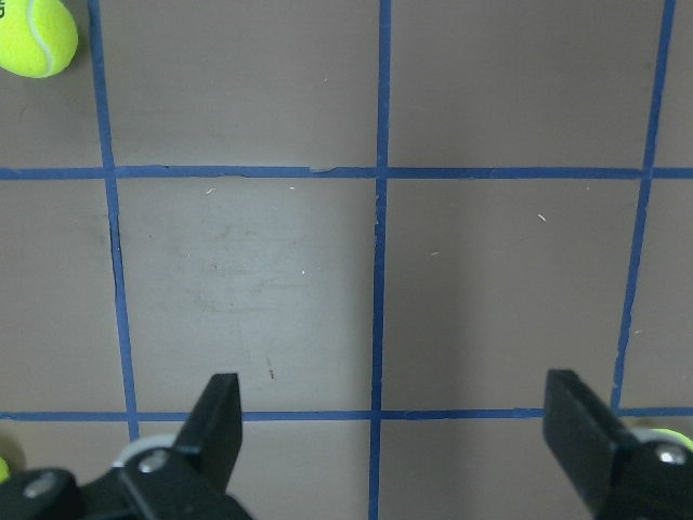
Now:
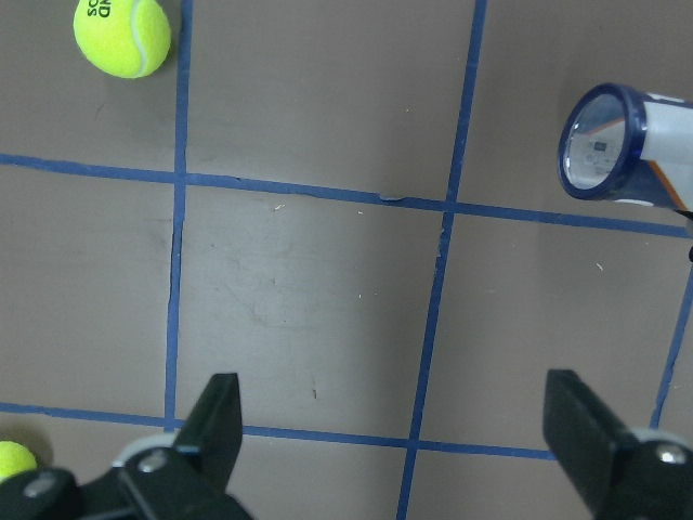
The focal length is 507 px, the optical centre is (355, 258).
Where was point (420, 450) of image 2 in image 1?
[384, 420]
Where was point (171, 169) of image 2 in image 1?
[99, 164]
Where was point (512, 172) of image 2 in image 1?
[440, 131]
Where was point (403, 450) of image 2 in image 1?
[366, 421]
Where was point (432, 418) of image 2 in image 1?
[392, 387]
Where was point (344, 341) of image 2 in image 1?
[294, 319]
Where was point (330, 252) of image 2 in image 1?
[268, 231]
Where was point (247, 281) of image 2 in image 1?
[189, 268]
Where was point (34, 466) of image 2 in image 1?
[6, 470]
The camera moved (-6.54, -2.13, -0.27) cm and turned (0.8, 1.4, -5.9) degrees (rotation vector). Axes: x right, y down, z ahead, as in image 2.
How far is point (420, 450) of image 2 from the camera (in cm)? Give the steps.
In image 1: (384, 420)
Lens distortion: small
With the camera's turn undone = (384, 420) rotated by (-0.8, -1.4, 5.9) degrees = (354, 429)
Disparity in x = 354 - 420 = -66 px
Pixels from centre = 354 - 355 = -1 px
Depth = (focal length * move right - pixels from centre * move ahead) / disparity = (507 * (-6.54) - (-1) * (-0.27)) / (-66) = (-3315.78 - 0.27) / (-66) = -3316.05 / (-66) = 50.2 cm
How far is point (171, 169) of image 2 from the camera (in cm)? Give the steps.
In image 1: (99, 164)
Lens distortion: small
With the camera's turn undone = (99, 164) rotated by (-0.8, -1.4, 5.9) degrees = (95, 143)
Disparity in x = 95 - 171 = -76 px
Pixels from centre = 95 - 355 = -260 px
Depth = (focal length * move right - pixels from centre * move ahead) / disparity = (507 * (-6.54) - (-260) * (-0.27)) / (-76) = (-3315.78 - 70.2) / (-76) = -3385.98 / (-76) = 44.6 cm
